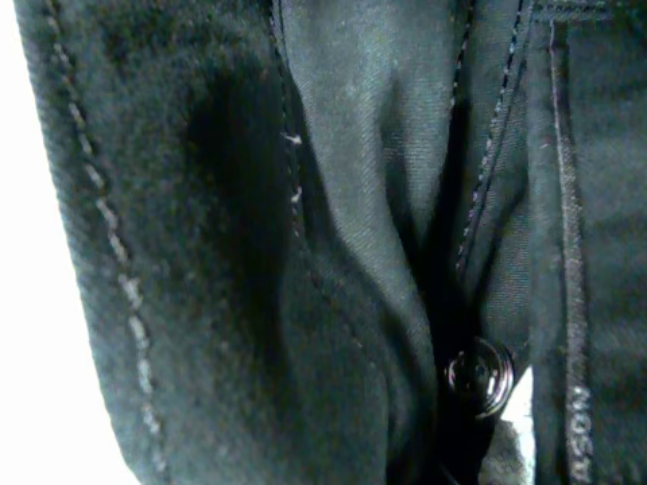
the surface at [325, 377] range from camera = 76 mm
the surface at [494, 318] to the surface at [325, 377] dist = 44 mm
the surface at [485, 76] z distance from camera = 105 mm
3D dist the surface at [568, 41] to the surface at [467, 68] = 24 mm
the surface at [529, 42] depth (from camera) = 100 mm
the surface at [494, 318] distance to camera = 97 mm
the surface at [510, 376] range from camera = 92 mm
